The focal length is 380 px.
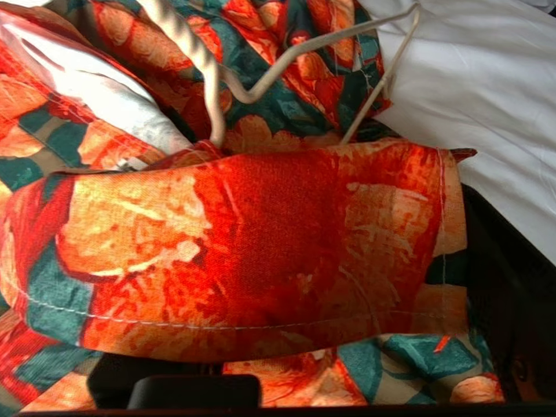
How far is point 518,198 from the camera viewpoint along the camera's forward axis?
255 millimetres

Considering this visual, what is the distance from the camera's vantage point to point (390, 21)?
32.5 cm

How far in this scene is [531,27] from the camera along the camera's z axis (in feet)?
1.068

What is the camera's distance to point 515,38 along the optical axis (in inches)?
12.55

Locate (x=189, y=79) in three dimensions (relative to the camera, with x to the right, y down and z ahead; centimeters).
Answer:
(-6.4, -9.4, 27.8)

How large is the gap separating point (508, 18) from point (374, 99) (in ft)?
0.547

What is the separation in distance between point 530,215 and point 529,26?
0.633ft

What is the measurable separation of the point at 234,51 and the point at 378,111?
0.117m

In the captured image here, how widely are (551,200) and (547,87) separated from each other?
105 millimetres

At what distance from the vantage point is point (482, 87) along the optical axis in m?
0.300

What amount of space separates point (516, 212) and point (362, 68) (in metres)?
0.161

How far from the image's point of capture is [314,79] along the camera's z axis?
275mm

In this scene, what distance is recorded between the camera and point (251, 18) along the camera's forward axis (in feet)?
0.942

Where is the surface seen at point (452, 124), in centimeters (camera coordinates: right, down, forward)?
(13.7, -6.6, 28.5)

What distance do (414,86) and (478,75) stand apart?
0.056 m

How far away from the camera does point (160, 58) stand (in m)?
0.275

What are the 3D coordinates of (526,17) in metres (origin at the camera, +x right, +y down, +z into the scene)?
(0.229, -0.177, 0.330)

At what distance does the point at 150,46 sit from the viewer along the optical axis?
10.80 inches
